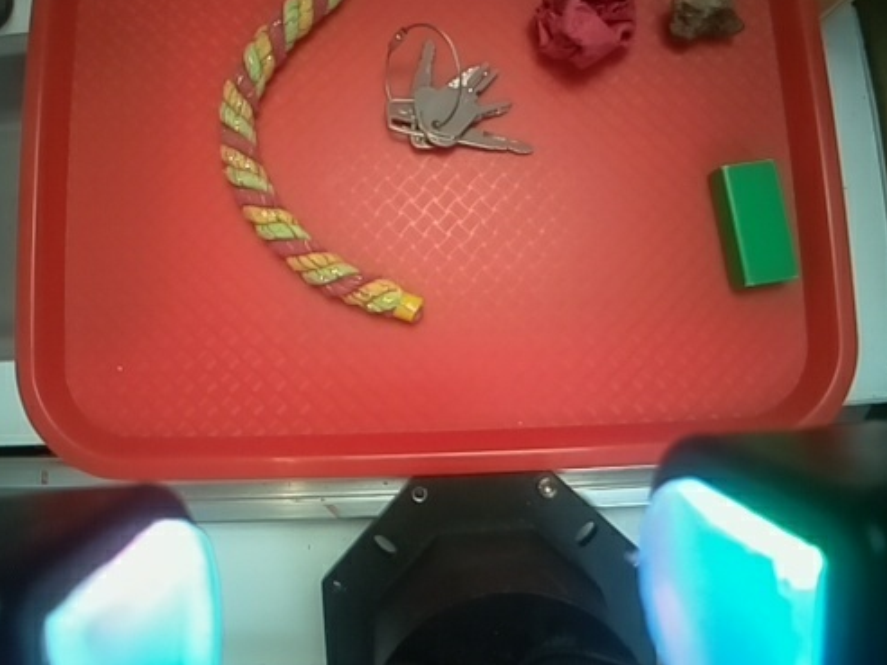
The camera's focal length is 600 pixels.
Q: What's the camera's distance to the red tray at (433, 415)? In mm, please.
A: 291 mm.
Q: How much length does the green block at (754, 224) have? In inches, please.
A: 2.4 in.
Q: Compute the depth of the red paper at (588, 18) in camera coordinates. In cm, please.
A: 27.2 cm.
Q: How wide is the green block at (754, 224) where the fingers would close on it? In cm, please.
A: 3.4 cm.
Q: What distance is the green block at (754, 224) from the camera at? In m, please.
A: 0.288 m.
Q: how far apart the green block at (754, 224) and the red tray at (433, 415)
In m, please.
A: 0.184 m.
